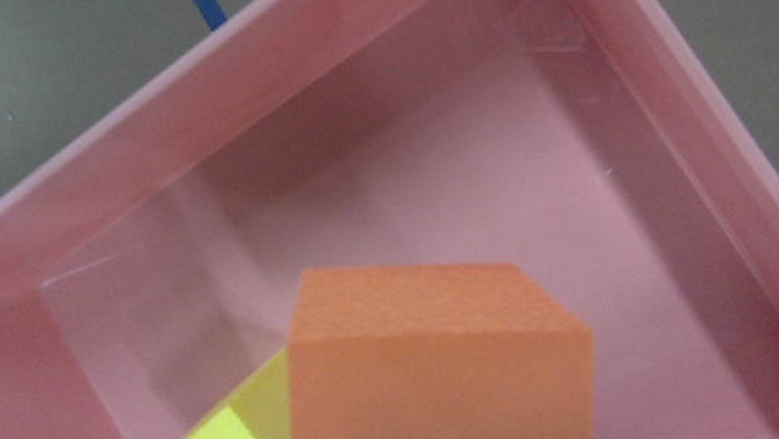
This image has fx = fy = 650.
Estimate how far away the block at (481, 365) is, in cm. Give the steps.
Actual size ≈ 4.6 cm
Opposite edges: (289, 365), (593, 365)
Apparent size = 593 − 289 = 304 px
Distance = focal length × actual size ÷ apparent size = 650 × 4.6 ÷ 304 = 9.8 cm
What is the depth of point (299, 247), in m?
0.295
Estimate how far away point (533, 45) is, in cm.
25.9
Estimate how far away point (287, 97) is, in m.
0.288
